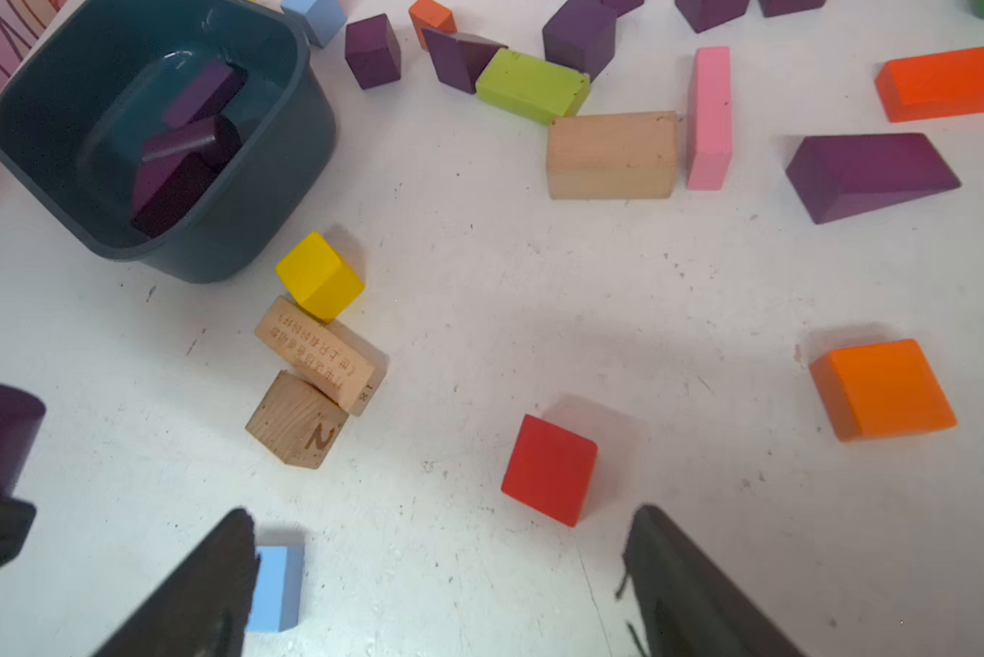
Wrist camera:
required jaw opening for the red block at 554,455 = 30 mm.
Euclidean distance the red block at 554,455 to the teal storage bin at 77,112 = 435 mm.
